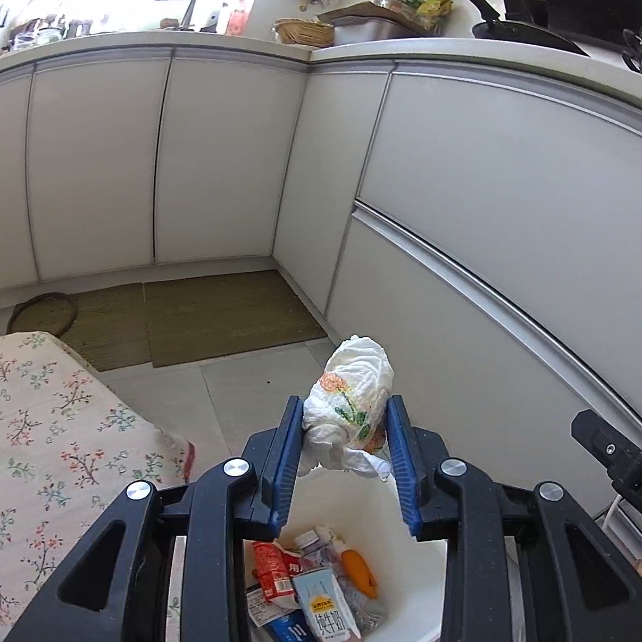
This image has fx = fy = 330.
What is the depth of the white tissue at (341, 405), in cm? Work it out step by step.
Physical size ≈ 2.9 cm
Endpoints: (304, 404), (384, 408)
Size in pixels = √((384 − 304)² + (408 − 404)²) = 80 px
Distance = focal length × physical size ÷ size in pixels = 330 × 2.9 ÷ 80 = 12.0 cm
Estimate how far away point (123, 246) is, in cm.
77.8
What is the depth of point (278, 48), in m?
0.645
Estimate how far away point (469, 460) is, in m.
0.515
